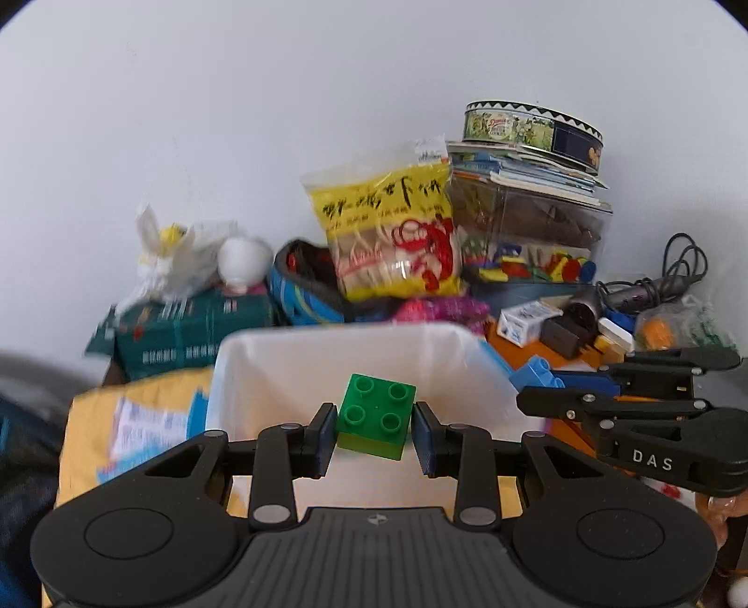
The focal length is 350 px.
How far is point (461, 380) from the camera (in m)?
0.392
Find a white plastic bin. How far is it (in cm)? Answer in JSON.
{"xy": [274, 376], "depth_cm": 37.4}
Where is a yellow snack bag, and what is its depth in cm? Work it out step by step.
Pixel: (383, 210)
Endpoints: (327, 241), (451, 214)
Size in the image = sqrt((451 - 327)^2 + (241 - 214)^2) = 127 px
True size: about 22.6 cm
Distance from the camera = focal length * true size / size in the image = 350 * 22.6 / 127 = 62.3 cm
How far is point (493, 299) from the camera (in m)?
0.594
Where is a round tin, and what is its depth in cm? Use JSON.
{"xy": [549, 132], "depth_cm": 41.1}
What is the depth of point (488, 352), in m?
0.352
